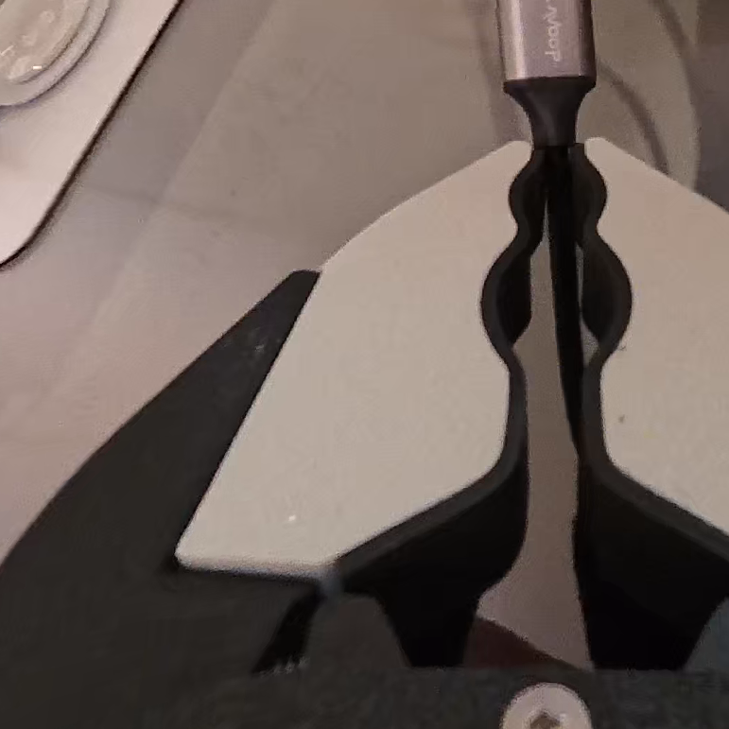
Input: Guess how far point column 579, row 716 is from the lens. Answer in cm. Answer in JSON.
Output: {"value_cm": 5.4}
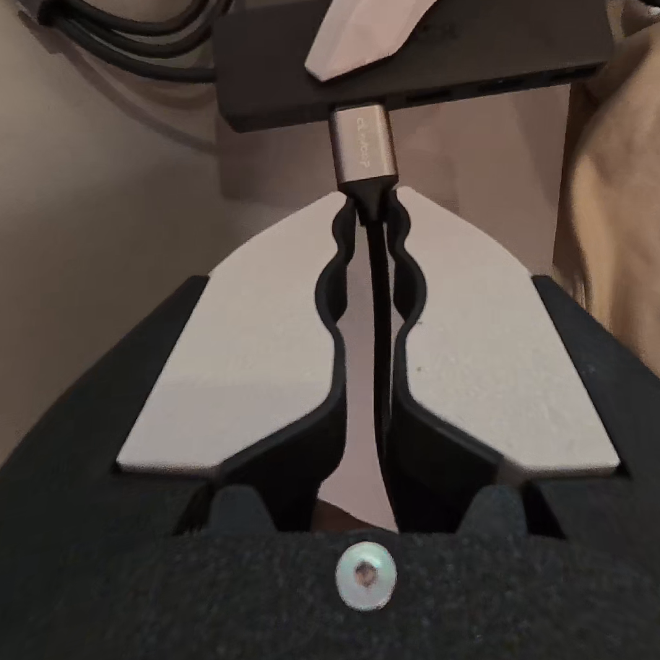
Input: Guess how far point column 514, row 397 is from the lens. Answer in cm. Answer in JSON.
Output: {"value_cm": 7.3}
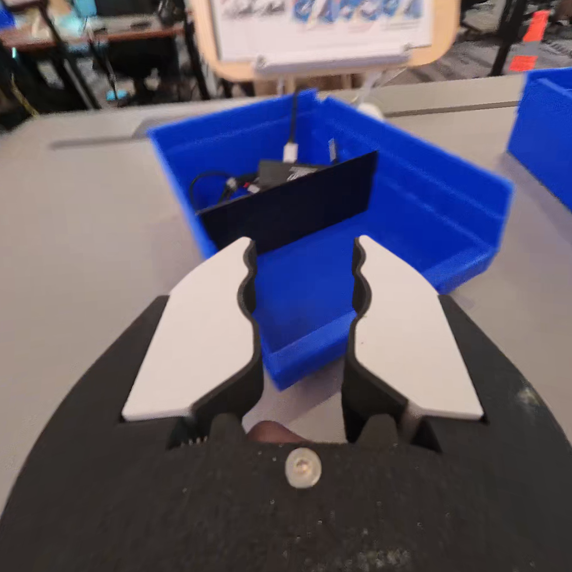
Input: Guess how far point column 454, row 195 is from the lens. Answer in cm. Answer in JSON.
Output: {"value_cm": 23.5}
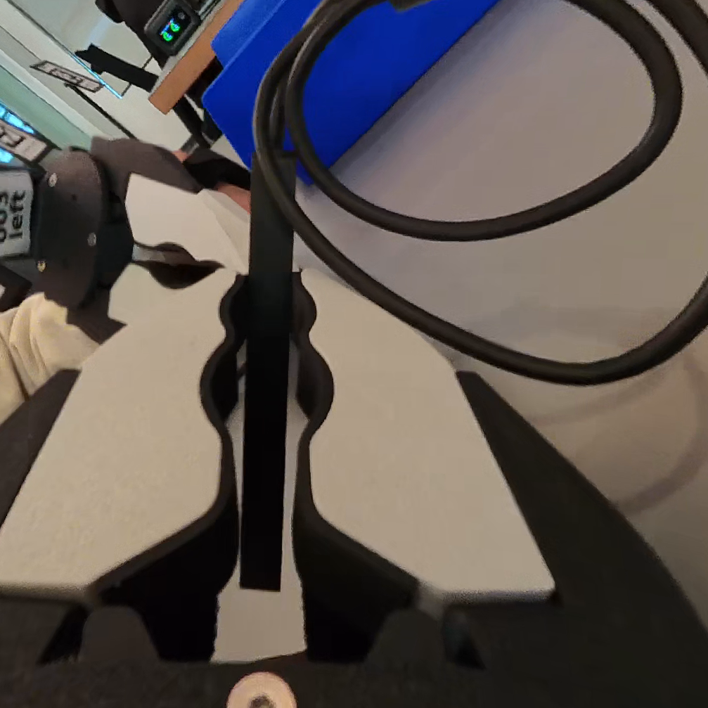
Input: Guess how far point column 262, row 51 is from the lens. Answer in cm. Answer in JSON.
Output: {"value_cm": 34.0}
